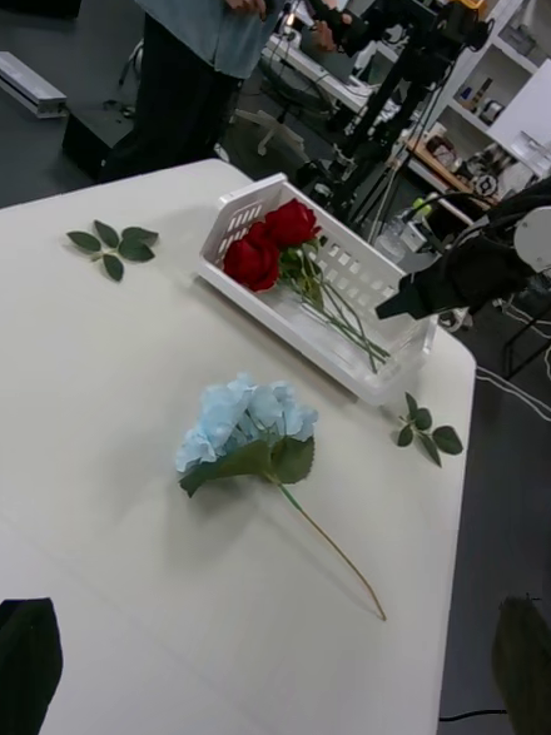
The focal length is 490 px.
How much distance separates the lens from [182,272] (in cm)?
73.1

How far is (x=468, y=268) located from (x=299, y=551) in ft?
1.29

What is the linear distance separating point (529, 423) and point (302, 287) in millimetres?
2392

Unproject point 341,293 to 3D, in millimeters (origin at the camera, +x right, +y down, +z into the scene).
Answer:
(122, -137, 912)

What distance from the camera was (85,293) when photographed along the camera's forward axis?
598mm

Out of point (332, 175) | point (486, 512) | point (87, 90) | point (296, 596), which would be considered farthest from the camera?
point (87, 90)

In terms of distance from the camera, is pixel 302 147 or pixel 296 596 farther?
pixel 302 147

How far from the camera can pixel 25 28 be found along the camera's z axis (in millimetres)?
2938

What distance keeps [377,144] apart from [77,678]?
1.05 m

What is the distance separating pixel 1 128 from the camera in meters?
2.11

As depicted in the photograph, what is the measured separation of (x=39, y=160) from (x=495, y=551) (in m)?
2.45

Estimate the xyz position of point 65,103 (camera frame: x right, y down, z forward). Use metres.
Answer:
(-1.047, -1.323, 2.443)

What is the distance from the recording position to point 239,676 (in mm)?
393

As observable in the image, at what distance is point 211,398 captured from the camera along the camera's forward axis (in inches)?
19.95

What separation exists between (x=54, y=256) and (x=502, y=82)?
527.4cm

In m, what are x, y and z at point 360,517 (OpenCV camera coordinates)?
(0.100, 0.178, 0.577)

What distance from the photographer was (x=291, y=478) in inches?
22.15

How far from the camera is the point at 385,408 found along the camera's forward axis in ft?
2.49

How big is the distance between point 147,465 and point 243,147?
3.34m

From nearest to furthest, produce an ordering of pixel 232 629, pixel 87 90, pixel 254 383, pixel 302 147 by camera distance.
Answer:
pixel 232 629
pixel 254 383
pixel 87 90
pixel 302 147

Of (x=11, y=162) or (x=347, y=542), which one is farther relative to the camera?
(x=11, y=162)

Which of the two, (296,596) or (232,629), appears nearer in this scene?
(232,629)

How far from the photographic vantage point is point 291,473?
567 millimetres
